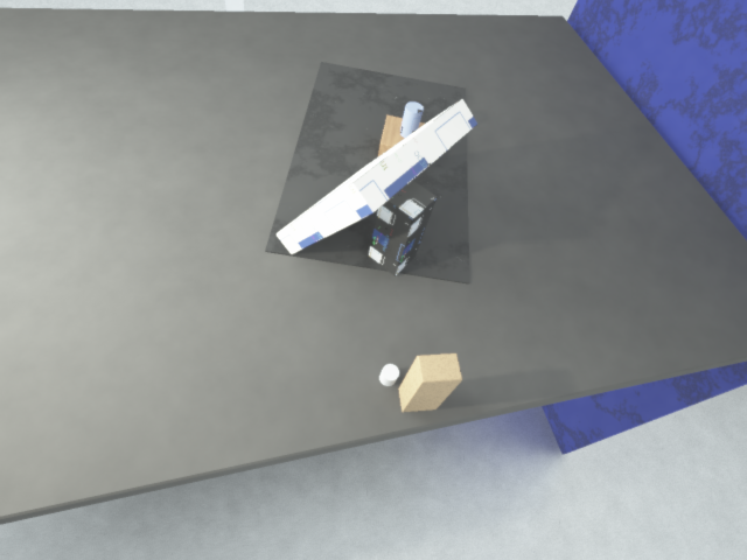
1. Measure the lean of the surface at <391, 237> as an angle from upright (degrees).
0
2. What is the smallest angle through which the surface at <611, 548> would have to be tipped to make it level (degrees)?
0
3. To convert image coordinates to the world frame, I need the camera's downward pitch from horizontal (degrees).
57
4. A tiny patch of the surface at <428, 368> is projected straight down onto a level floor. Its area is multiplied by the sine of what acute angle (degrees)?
90
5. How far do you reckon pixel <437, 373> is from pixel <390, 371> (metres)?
0.083
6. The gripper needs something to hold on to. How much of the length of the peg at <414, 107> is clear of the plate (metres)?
0.042
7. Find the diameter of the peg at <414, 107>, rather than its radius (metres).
0.024
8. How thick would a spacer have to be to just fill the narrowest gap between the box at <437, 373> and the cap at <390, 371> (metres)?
0.007
